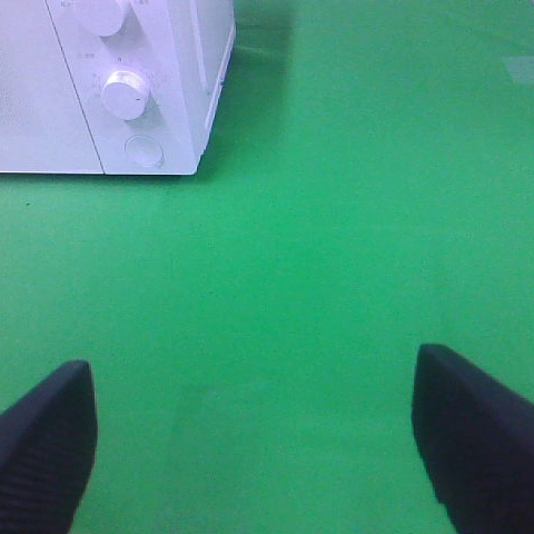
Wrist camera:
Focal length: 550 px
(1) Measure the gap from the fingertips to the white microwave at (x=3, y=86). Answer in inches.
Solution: 17.5 in
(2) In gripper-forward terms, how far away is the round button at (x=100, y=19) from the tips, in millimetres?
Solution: 339 mm
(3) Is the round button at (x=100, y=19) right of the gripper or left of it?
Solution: left
